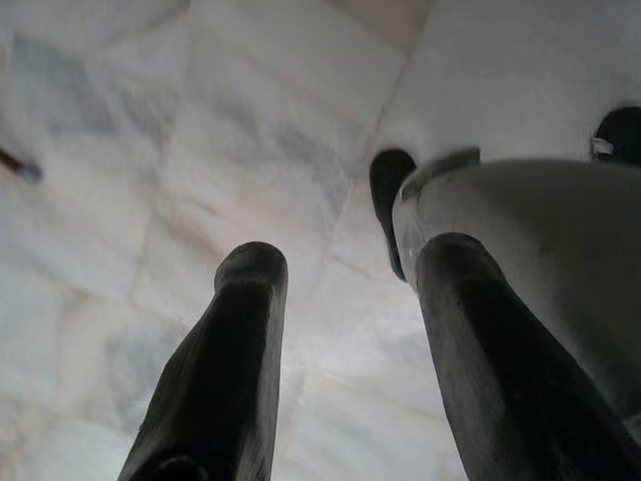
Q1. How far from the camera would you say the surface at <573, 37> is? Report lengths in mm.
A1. I'd say 496 mm.

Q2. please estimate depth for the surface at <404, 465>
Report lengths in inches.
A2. The depth is 25.9 in.

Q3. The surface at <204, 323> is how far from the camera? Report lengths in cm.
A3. Depth: 6.9 cm.

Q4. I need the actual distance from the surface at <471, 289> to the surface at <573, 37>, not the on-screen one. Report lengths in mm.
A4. That's roughly 564 mm.

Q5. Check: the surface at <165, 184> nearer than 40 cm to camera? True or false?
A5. False.

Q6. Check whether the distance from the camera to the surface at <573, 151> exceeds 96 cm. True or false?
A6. False.

